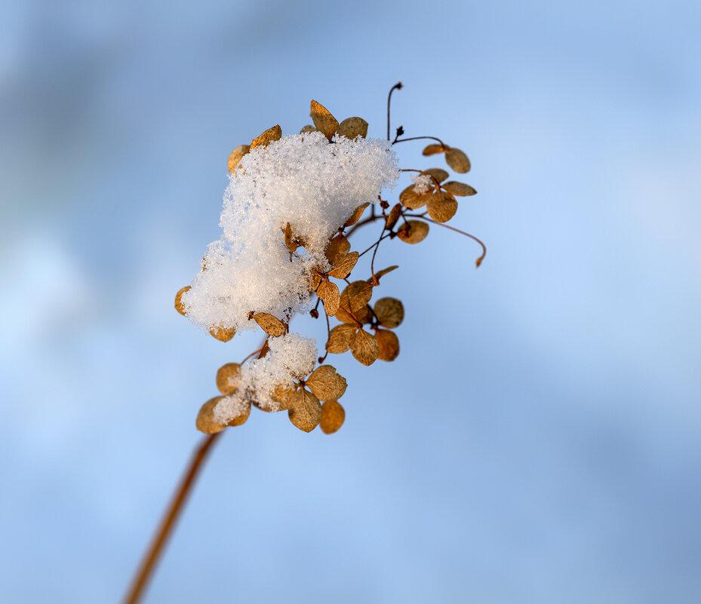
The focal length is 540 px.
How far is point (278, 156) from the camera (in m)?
0.155
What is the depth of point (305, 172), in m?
0.153
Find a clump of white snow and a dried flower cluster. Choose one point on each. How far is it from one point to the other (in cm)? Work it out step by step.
Clump of white snow: pixel (266, 210), depth ≈ 15.4 cm
Dried flower cluster: pixel (311, 262), depth ≈ 15.4 cm
Gap in the image plane ≈ 2.0 cm
Depth gap = 15.4 − 15.4 = 0.0 cm
Total distance = √(gap in the image plane² + depth gap²) = √(2.0² + 0.0²) = 2.0 cm
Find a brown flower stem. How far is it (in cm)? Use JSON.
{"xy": [168, 521], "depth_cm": 18.5}
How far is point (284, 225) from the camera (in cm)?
15.3
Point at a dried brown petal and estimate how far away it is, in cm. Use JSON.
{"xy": [305, 410], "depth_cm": 15.2}
